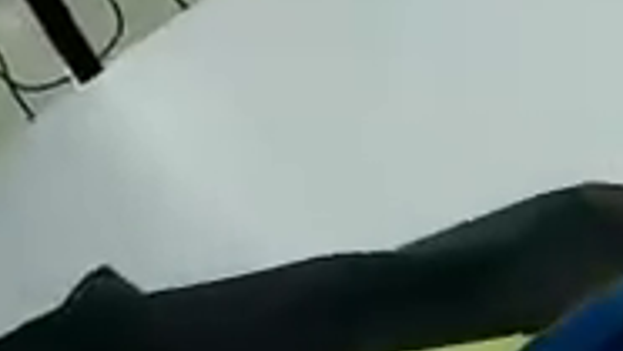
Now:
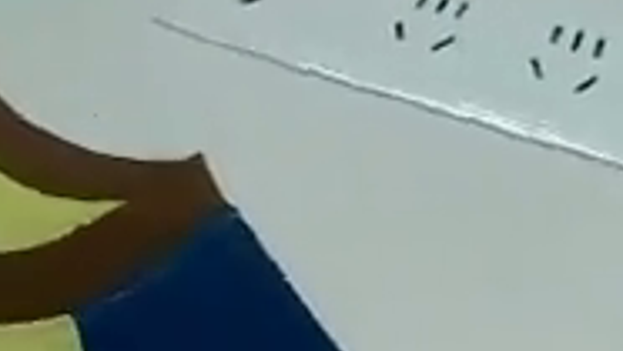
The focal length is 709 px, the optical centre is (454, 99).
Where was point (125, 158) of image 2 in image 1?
out of view
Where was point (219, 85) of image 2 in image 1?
out of view
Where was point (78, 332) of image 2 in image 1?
out of view
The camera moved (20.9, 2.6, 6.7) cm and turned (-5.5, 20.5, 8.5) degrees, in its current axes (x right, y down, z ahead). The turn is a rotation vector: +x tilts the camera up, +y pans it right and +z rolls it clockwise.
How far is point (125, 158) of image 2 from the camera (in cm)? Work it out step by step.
Same point in image 1: out of view, so can't triangulate
Depth by eye ≈ 17.7 cm
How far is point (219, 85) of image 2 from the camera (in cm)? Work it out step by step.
Same point in image 1: out of view, so can't triangulate
Depth by eye ≈ 19.7 cm
